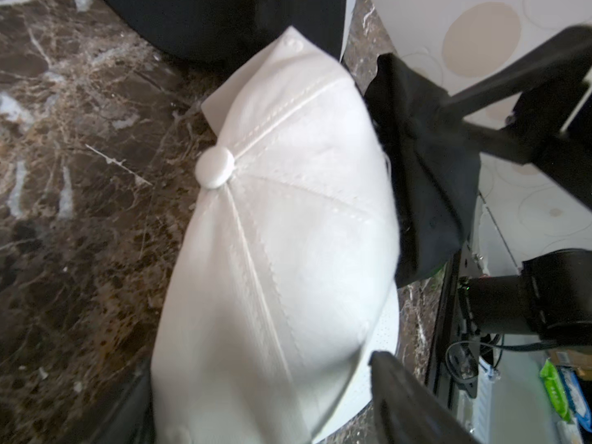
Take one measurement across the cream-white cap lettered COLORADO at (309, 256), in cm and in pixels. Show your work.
Real span: about 7.4 cm
Edge pixels: (186, 232), (393, 274)
Span in pixels = sqrt((393 - 186)^2 + (274 - 232)^2) = 211 px
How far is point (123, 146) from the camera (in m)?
0.15
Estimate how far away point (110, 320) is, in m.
0.12
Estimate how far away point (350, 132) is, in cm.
10.5
